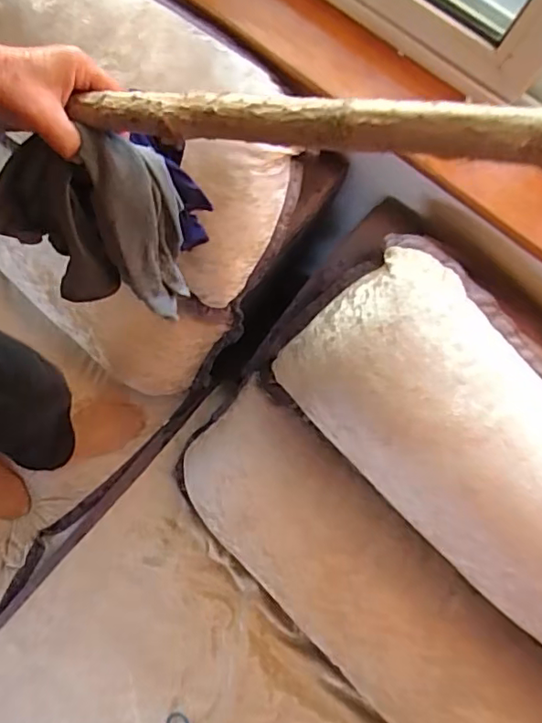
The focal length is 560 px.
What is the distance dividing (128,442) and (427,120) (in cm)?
93.5

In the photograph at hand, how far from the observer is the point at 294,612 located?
0.98 m

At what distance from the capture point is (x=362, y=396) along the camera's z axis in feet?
2.39

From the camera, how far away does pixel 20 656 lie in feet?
3.30

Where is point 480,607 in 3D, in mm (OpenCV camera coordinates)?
(295, 342, 902)

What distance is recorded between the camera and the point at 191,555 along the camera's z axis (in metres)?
1.05

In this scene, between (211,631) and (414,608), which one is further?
(211,631)

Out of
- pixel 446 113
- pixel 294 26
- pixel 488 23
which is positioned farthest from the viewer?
pixel 294 26

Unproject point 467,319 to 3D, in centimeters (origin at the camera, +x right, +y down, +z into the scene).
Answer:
(23.5, -5.6, 69.8)

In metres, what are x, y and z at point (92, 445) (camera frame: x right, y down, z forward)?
(-0.348, 0.155, 1.094)

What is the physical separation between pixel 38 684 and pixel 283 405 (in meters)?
0.62

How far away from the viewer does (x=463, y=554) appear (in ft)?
2.48

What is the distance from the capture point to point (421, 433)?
706 mm

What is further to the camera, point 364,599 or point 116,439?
point 116,439

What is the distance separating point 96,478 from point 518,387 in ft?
2.49

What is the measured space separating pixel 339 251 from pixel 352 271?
5.2cm

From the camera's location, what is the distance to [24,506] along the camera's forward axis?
1156 millimetres

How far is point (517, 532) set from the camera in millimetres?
703

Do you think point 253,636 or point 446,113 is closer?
point 446,113

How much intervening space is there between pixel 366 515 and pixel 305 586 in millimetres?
154

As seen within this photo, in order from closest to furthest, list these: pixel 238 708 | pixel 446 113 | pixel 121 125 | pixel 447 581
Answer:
pixel 446 113
pixel 121 125
pixel 447 581
pixel 238 708

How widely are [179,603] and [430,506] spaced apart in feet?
1.72

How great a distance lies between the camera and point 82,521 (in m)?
1.08
